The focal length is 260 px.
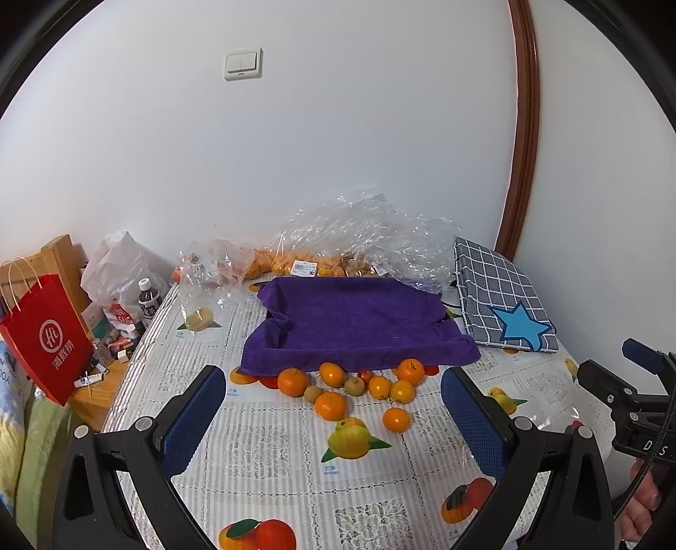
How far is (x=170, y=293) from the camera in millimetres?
521

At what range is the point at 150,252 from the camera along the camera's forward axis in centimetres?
62.8

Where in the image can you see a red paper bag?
(46, 338)

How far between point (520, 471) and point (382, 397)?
1.007ft

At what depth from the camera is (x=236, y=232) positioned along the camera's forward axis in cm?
64.5

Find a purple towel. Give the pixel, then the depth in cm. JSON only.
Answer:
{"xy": [359, 325], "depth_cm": 47.3}

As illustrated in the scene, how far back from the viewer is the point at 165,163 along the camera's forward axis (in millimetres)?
508

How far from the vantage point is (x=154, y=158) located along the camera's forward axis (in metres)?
0.492

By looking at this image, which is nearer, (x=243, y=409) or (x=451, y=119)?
(x=243, y=409)

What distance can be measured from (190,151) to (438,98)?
0.656 metres

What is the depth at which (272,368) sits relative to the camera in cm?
36.7

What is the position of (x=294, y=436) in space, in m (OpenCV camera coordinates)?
(-0.049, 0.177, 0.287)

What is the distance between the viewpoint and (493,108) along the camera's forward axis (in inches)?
20.09

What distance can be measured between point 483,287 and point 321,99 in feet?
1.945

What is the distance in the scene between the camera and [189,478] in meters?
0.214

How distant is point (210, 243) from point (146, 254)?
0.306m

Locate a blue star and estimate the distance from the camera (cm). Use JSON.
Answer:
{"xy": [520, 327], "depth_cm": 45.0}

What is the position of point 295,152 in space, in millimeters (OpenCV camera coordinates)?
(-91, -341, 556)

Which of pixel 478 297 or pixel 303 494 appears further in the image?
pixel 478 297

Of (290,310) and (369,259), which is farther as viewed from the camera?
(369,259)
